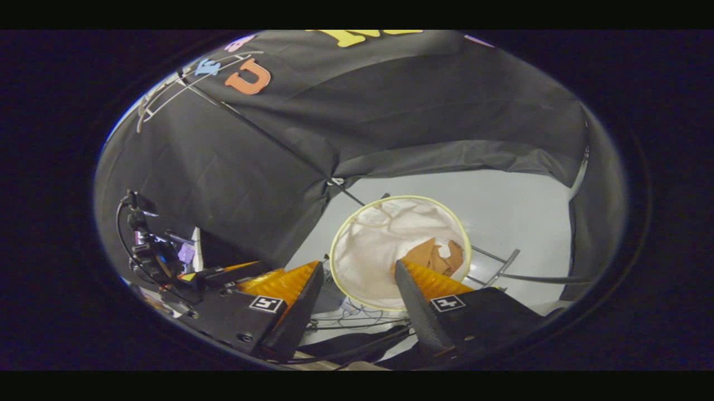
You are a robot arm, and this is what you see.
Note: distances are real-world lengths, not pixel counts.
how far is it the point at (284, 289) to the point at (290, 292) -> 0.6 cm.
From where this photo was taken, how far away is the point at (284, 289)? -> 9.5 cm.
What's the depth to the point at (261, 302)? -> 6.7 cm.
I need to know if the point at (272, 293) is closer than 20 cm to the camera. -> Yes.
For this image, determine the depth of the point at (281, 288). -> 9.5 cm.
